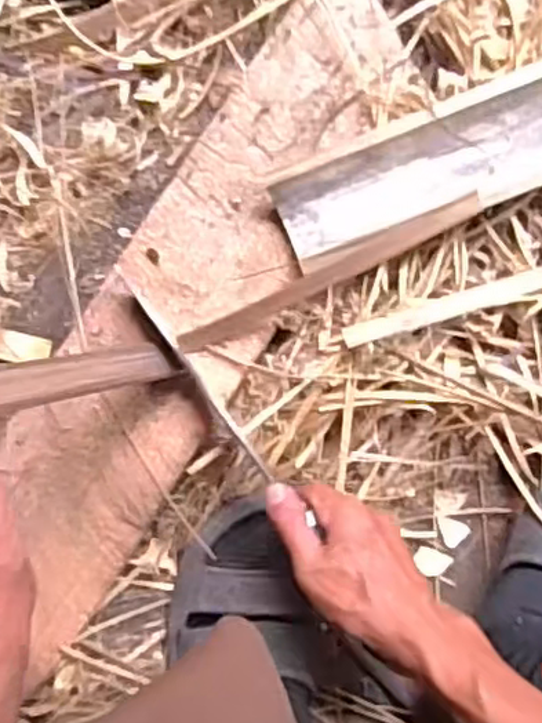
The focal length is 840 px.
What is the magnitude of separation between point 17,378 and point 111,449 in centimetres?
16.5

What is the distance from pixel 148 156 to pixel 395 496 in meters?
0.32

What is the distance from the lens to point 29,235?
652 mm

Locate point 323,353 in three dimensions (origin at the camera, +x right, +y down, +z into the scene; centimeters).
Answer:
(3.8, -0.5, 59.9)

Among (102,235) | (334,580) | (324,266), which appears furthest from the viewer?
(102,235)

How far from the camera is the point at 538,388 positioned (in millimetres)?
599

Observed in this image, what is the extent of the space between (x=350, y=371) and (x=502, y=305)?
0.391 feet

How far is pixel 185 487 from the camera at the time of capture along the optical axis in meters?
0.62

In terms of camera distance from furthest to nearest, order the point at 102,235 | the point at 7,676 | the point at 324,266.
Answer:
the point at 102,235 → the point at 324,266 → the point at 7,676

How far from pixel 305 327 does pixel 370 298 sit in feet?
0.17

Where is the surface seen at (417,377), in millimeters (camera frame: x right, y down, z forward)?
(105, 11, 596)

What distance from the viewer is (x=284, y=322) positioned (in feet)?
1.93

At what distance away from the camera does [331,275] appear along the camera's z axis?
574 mm

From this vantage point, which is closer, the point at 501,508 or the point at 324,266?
the point at 324,266

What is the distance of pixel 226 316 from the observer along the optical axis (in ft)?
1.96

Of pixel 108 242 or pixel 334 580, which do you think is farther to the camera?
pixel 108 242

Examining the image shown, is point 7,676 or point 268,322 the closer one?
point 7,676

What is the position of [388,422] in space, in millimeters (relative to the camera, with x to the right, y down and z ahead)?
(91, 47, 644)

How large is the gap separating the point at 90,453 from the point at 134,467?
33 millimetres

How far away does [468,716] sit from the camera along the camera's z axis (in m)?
0.44

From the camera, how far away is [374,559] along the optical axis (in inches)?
20.00

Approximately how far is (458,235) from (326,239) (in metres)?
0.10

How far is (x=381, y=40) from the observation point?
59.5cm
